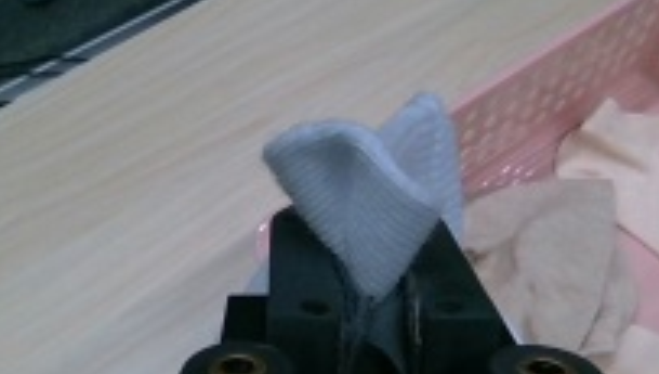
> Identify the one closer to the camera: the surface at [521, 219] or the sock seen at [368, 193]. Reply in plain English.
The sock seen at [368, 193] is nearer.
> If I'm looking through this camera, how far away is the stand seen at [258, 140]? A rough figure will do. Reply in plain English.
I can't see the stand here.
